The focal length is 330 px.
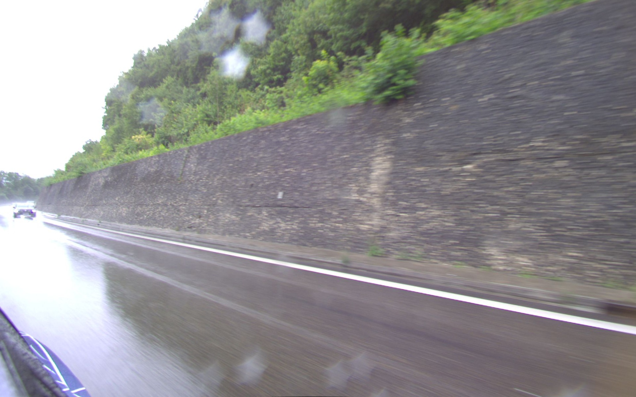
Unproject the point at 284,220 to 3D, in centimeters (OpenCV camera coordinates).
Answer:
(-90, 71, 1033)

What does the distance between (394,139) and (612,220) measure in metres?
4.54

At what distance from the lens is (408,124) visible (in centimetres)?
824

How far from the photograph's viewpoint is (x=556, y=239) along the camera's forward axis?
5.56 metres

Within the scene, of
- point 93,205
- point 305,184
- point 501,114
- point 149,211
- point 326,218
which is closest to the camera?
point 501,114

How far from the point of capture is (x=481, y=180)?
672 centimetres

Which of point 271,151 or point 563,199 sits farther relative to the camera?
point 271,151

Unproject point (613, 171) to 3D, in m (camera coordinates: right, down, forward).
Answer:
(4.87, -0.40, 5.36)

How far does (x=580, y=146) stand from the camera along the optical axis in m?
5.76

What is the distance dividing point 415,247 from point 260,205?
5874 millimetres

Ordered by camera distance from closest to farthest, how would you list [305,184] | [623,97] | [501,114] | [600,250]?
[600,250]
[623,97]
[501,114]
[305,184]

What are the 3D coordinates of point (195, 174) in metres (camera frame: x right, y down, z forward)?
(-5.49, -1.04, 15.42)

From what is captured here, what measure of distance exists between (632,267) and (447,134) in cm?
394

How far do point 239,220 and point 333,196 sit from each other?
14.2 ft

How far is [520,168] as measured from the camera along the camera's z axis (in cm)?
632

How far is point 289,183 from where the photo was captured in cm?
1065

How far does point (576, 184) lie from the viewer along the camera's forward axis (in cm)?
561

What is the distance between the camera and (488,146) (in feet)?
22.2

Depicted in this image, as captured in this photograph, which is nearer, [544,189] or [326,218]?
[544,189]

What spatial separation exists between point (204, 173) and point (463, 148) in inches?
439

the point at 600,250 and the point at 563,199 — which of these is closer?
the point at 600,250

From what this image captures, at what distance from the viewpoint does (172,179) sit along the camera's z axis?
55.7 ft

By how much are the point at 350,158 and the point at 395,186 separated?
1.68 m
